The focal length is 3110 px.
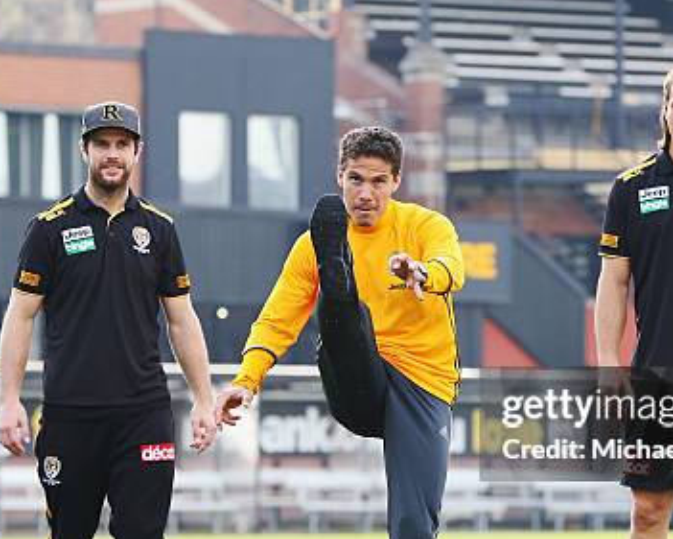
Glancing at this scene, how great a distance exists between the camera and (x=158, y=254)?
1137 centimetres

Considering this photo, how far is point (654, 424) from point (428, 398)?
3.43 feet

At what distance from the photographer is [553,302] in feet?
171

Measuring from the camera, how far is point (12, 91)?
4938 cm

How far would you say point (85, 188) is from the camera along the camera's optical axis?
11332 mm

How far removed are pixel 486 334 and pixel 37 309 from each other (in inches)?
1588

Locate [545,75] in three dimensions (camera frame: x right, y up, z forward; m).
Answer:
(3.91, 3.62, 58.20)

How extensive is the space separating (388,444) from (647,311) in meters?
1.23

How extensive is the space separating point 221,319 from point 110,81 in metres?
4.64

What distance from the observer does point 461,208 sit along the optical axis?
5601 centimetres

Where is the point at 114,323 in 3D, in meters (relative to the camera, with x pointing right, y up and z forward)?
(-0.80, -0.19, 11.26)

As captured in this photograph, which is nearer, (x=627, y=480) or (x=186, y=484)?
(x=627, y=480)

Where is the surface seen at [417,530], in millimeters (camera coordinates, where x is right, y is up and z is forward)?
(274, -889, 10615)

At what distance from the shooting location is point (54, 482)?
11295mm

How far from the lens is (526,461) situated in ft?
111

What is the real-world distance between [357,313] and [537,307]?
41.9 m

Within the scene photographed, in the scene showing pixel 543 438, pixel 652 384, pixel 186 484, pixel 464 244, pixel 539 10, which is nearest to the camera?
pixel 652 384

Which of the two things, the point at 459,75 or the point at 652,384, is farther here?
the point at 459,75

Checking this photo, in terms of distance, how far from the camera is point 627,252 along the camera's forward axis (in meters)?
11.4

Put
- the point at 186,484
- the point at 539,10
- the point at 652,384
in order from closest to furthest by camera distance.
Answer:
the point at 652,384 < the point at 186,484 < the point at 539,10

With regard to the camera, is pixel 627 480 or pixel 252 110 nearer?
pixel 627 480

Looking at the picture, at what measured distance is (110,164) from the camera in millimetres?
11206

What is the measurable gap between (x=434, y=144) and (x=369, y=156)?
43.5 m
